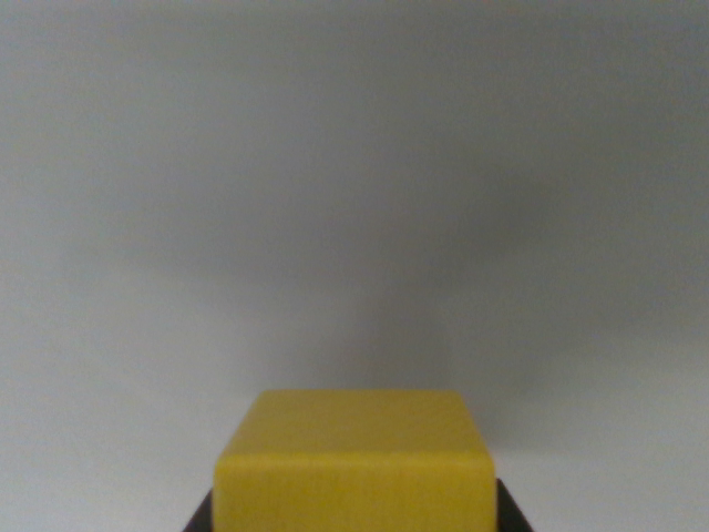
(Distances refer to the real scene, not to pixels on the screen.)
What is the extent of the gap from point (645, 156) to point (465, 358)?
6.8cm

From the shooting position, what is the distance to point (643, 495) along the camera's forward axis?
0.18m

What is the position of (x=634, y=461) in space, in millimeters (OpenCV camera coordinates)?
(72, 50, 180)

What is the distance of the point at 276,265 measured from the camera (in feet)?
0.58

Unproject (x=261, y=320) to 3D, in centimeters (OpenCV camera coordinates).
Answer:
(-2.6, 1.3, 17.9)

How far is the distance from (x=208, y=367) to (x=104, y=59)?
83 mm

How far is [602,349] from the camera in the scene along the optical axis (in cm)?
17.7

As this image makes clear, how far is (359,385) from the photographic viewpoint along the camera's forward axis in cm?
18.0

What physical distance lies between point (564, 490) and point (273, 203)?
4.26 inches

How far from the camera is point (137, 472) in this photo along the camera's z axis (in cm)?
18.5

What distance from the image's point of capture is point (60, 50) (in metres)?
0.17

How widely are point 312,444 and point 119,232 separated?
99mm

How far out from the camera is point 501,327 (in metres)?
0.18

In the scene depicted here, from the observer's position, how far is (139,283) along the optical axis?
179 mm

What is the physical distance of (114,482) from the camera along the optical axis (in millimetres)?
185

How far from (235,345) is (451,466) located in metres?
0.09

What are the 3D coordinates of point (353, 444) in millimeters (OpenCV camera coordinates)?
(-1, 27, 105)

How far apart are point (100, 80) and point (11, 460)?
0.10 m
